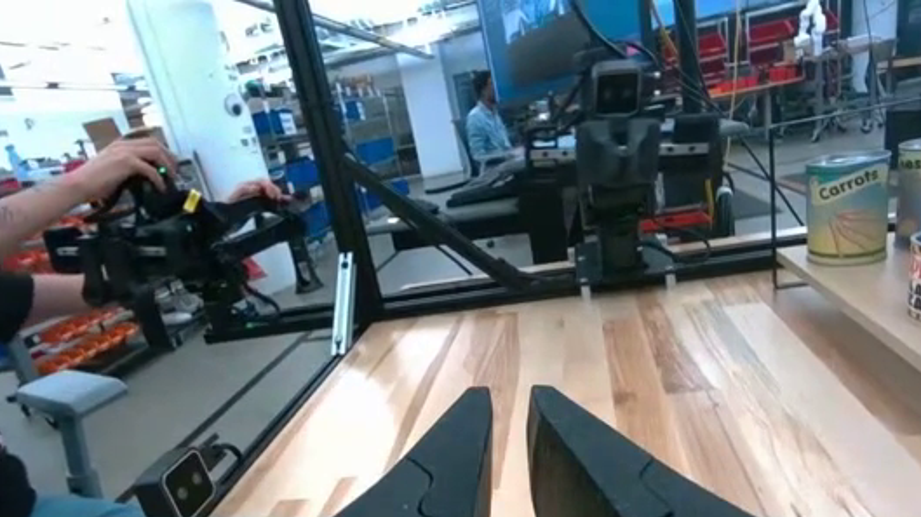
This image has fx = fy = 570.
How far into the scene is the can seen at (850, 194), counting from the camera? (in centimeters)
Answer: around 51.6 cm
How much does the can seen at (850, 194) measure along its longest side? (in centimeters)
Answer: around 10.2 cm
